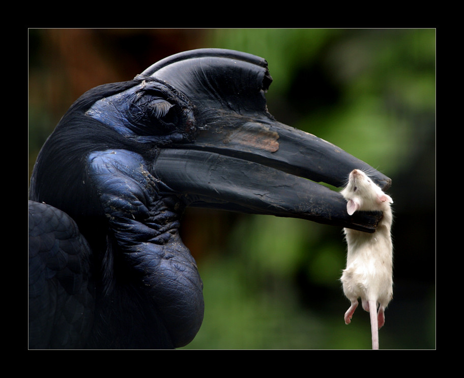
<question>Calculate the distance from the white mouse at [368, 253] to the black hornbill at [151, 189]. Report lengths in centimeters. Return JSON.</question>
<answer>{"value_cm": 16.3}</answer>
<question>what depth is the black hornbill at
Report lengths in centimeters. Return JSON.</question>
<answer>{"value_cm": 54.3}</answer>
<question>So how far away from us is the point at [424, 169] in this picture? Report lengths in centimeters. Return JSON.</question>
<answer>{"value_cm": 79.0}</answer>
